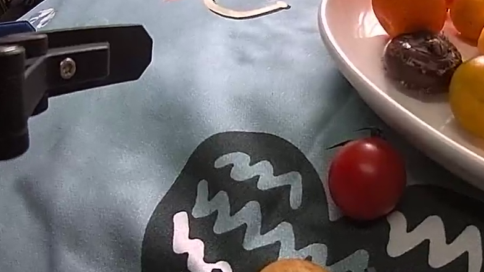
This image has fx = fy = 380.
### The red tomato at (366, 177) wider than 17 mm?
yes

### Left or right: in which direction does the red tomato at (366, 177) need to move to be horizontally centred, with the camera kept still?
left

